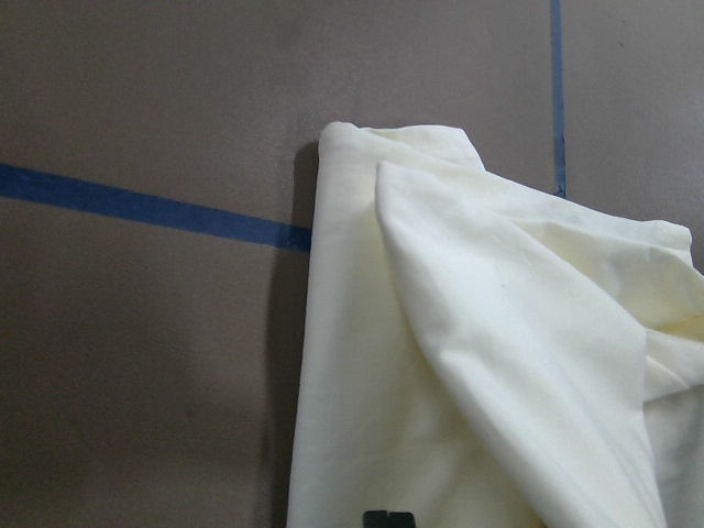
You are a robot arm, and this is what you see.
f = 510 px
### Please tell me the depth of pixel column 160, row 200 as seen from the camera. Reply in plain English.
Around 17.1 cm.

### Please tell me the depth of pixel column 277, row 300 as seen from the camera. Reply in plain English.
Around 19.0 cm.

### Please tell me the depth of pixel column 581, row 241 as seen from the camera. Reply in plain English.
Around 26.0 cm.

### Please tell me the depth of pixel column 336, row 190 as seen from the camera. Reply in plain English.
Around 20.2 cm.

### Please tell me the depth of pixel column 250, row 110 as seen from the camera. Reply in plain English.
Around 19.6 cm.

